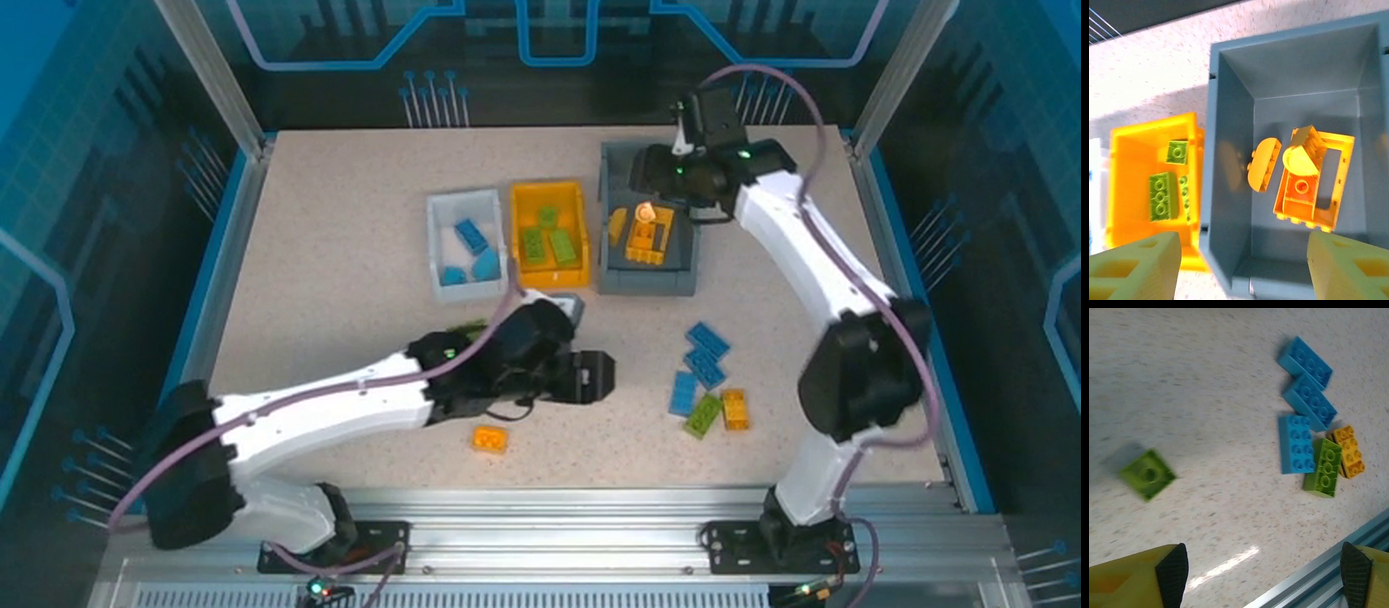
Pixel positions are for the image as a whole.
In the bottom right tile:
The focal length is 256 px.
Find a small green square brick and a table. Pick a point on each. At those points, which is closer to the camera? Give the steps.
Small green square brick: pixel (1147, 475), depth ≈ 19.8 cm
Table: pixel (1203, 367), depth ≈ 25.2 cm
Compare the depths: 19.8 < 25.2
Answer: small green square brick
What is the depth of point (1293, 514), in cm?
28.9
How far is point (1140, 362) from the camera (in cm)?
22.2
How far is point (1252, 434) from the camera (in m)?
0.27
